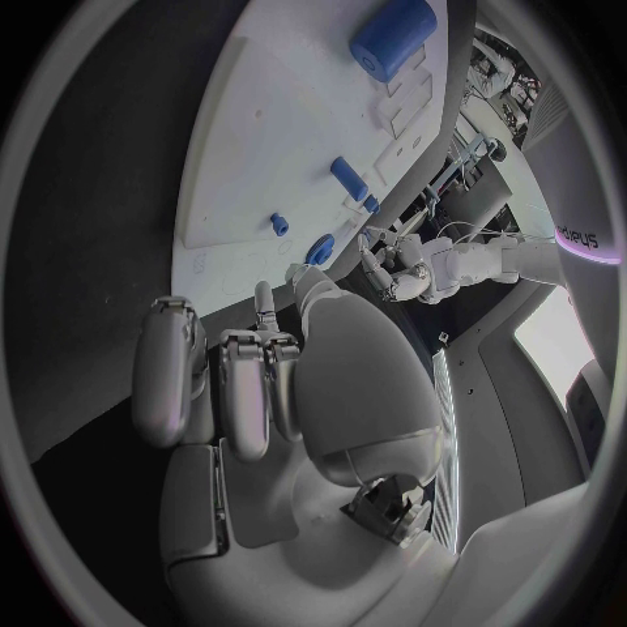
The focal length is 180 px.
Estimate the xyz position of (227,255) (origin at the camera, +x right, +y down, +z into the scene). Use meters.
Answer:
(-0.076, -0.043, 0.152)

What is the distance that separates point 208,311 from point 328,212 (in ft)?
0.61

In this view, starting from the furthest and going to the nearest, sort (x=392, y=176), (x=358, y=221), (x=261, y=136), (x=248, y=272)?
(x=358, y=221) → (x=392, y=176) → (x=248, y=272) → (x=261, y=136)

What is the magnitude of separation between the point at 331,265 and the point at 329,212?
24.3cm

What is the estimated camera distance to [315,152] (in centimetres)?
11.4

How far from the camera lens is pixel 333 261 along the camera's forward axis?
17.61 inches

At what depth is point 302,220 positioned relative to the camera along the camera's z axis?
0.18 m

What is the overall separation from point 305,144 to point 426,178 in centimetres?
60.4

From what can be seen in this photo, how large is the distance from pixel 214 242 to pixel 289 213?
7.4 centimetres

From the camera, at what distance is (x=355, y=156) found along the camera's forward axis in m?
0.16

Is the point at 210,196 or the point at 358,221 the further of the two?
the point at 358,221

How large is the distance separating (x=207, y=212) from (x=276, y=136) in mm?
55

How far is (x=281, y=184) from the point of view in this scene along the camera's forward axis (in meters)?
0.12

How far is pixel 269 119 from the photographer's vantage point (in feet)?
0.24

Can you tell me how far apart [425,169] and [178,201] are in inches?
22.59

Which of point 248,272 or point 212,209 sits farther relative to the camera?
point 248,272

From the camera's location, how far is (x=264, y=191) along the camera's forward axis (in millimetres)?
112

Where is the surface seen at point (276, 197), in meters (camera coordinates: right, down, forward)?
(-0.025, -0.072, 0.125)

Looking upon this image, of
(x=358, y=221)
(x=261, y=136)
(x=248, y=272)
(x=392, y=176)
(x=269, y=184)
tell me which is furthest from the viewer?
(x=358, y=221)

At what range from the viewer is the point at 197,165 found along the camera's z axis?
2.63 inches

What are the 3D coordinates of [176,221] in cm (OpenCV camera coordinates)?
(-8.7, -4.8, 9.1)

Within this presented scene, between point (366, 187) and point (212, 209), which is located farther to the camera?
point (366, 187)

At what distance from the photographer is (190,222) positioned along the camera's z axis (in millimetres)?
85
